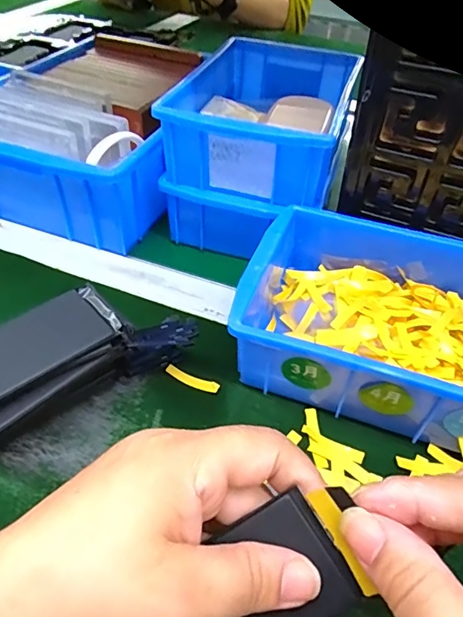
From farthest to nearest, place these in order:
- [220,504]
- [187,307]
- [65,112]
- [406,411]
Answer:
[65,112] > [187,307] > [406,411] > [220,504]

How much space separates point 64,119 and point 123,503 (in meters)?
0.36

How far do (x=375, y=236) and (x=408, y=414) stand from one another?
13.2 centimetres

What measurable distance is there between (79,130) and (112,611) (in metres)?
0.37

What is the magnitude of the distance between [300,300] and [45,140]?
247 mm

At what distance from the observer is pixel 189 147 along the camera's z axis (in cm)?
34.0

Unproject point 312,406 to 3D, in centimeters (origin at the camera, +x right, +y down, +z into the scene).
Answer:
(5.1, 6.2, 29.1)

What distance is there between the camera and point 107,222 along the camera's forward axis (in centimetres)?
38.1

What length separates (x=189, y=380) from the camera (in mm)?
304

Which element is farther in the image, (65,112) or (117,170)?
(65,112)

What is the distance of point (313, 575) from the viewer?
0.494 ft

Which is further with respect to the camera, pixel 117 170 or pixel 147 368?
pixel 117 170

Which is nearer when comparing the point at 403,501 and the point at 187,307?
the point at 403,501

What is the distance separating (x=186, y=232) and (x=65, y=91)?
187mm

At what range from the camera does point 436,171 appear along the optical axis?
0.29 meters

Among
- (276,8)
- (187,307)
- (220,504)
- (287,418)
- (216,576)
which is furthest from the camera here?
(276,8)

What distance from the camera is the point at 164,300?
36.1cm

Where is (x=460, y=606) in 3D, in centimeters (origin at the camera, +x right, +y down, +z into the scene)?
(6.1, 7.9, 12.2)

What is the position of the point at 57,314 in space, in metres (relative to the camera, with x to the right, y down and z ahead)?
(-0.097, 0.003, 0.256)

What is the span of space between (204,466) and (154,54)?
0.55m

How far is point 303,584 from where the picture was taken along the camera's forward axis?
0.491 ft

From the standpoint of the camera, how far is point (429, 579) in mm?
129

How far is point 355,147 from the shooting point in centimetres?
30.3
